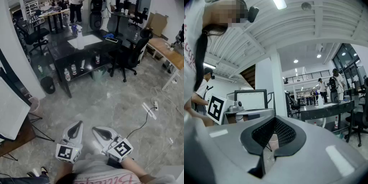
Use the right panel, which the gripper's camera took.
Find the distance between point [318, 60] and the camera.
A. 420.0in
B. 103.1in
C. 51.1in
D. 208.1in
D.
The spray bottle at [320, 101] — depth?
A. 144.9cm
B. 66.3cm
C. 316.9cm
B.
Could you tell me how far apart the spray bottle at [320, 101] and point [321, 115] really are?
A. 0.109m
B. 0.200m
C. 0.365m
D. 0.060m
B.
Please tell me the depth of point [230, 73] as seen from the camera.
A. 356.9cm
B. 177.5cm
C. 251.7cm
C.
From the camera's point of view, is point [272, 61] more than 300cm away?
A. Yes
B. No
B.
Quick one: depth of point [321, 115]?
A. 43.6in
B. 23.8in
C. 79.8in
B.
